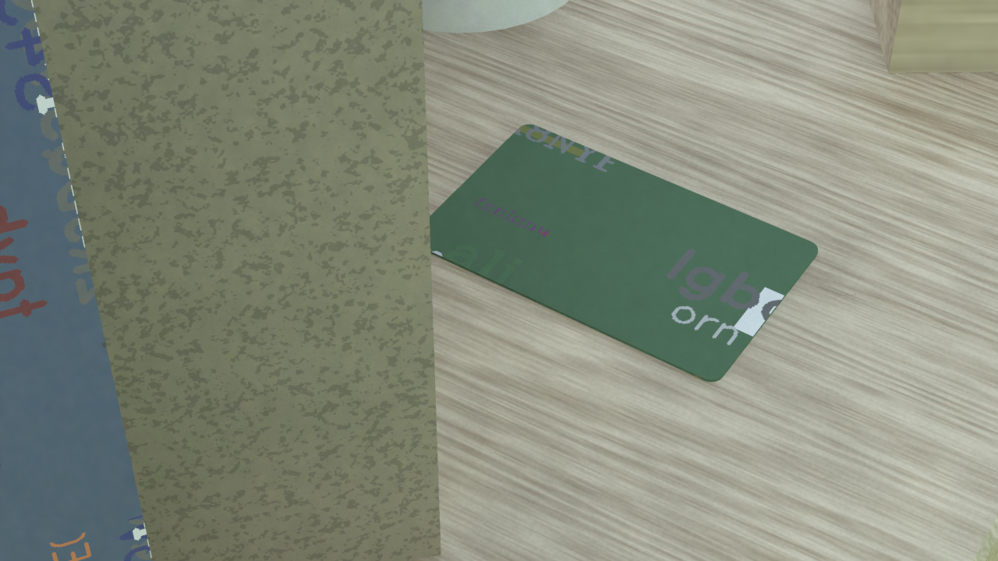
Between the point at (x=132, y=182) and the card at (x=620, y=250), how much farther out is the latter (mm)? Tell me briefly. Answer: It's 151 mm deeper.
In this image, which is closer: the point at (x=102, y=150) or the point at (x=623, y=358)? Tell me briefly. Answer: It looks like the point at (x=102, y=150) is nearer.
The point at (x=429, y=178) is further than the point at (x=415, y=393) by how much (mm)? Tell me briefly. Answer: The point at (x=429, y=178) is farther by 120 mm.
Distance of the card at (x=620, y=250) relative to the point at (x=439, y=224) (mm)? Tell me briefly. Answer: About 45 mm.
